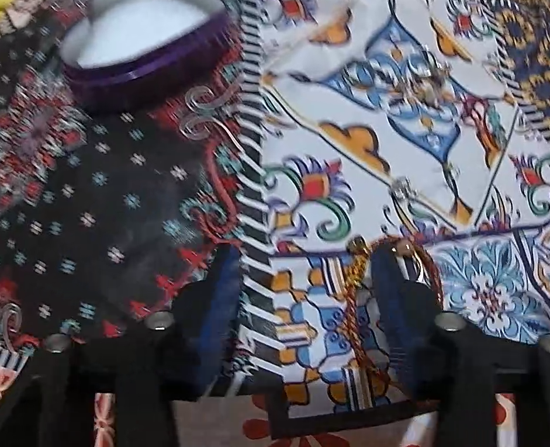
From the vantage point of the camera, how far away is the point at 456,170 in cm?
17.2

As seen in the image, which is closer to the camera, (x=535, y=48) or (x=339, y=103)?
(x=339, y=103)

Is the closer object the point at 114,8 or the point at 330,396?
the point at 330,396

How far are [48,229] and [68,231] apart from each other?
0.052 feet

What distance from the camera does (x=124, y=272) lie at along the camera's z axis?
13.3 cm

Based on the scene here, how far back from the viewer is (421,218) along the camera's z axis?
158 millimetres

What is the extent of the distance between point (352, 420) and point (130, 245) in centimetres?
10.7

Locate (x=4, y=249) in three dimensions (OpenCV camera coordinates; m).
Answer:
(-0.146, 0.021, 0.154)

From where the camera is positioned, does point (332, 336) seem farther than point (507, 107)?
No

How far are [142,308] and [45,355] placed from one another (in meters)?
0.060

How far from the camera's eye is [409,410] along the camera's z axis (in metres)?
0.111

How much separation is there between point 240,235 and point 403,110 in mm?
120

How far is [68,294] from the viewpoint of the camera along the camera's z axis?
0.426 feet

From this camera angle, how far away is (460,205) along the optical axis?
6.38 inches

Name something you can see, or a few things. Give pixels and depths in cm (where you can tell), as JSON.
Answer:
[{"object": "purple heart-shaped box", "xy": [147, 49], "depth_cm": 15.4}, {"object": "gold-and-red twisted chain", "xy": [351, 315]}]

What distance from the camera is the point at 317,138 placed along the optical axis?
0.175 metres

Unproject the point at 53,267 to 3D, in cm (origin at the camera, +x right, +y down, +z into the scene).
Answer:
(-9.7, 2.3, 13.7)

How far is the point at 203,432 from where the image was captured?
0.111m
